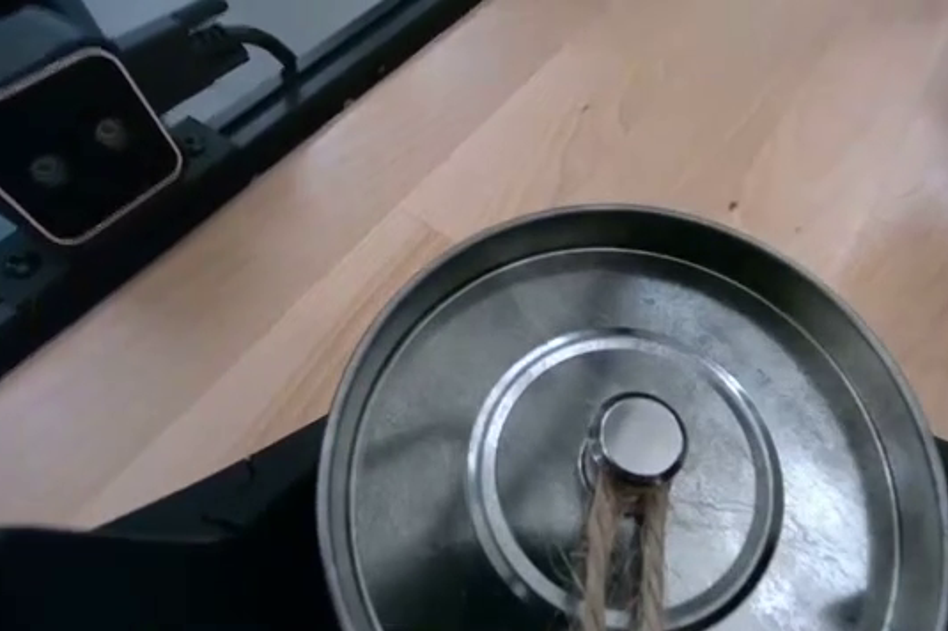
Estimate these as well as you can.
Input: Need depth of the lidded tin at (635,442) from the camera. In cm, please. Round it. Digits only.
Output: 7
